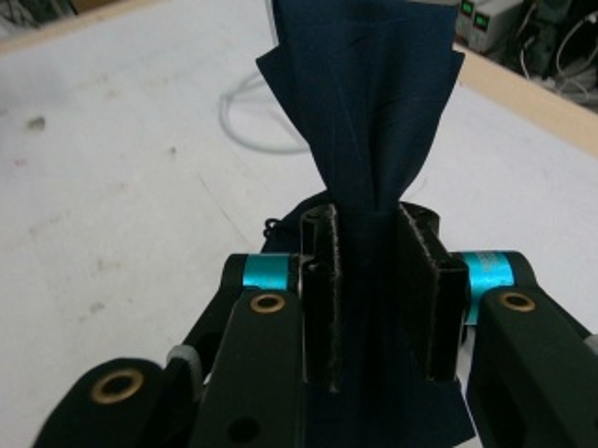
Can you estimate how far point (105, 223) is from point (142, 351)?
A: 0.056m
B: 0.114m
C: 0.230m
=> B
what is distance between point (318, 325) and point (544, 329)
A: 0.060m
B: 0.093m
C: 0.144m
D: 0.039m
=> D
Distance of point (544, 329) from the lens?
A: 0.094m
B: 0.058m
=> B
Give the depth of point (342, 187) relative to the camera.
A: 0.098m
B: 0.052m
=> A
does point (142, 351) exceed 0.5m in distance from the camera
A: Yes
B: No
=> B
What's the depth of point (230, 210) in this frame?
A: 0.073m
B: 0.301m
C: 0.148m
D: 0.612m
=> B
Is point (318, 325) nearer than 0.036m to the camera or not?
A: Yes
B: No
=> B
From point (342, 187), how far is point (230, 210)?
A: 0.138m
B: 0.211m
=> B
